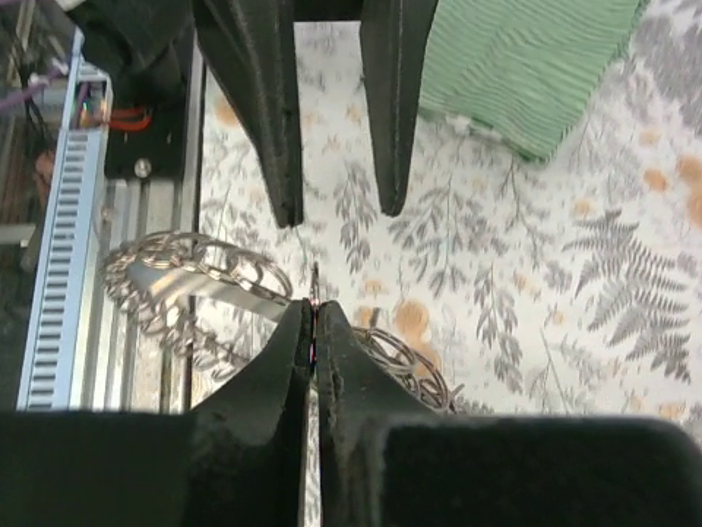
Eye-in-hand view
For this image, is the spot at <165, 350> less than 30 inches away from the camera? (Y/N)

Y

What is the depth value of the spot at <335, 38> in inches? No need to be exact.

22

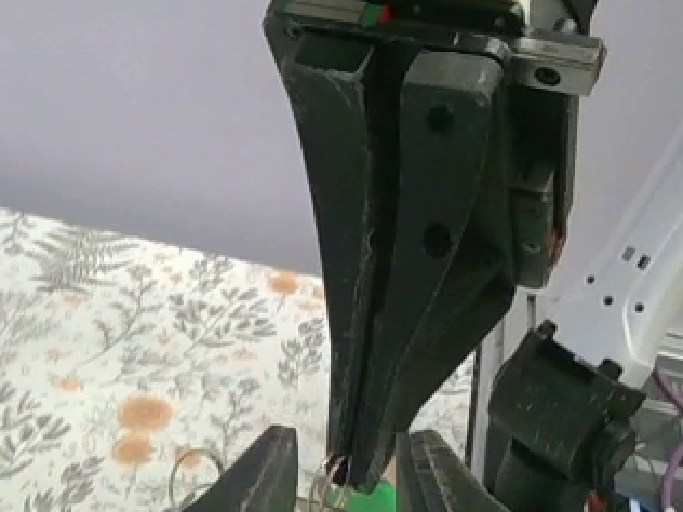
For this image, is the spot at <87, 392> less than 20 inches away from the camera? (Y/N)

N

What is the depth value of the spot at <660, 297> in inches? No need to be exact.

19

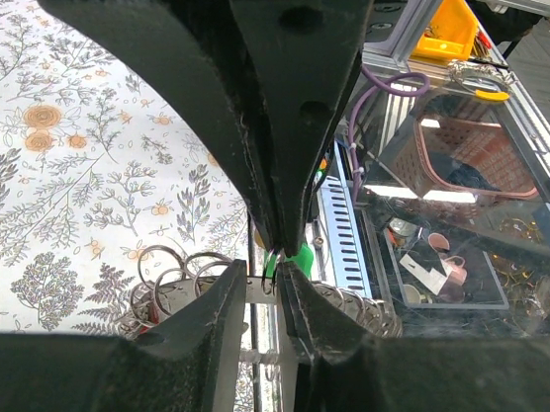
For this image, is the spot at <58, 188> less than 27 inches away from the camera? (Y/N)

Y

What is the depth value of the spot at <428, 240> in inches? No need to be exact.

19

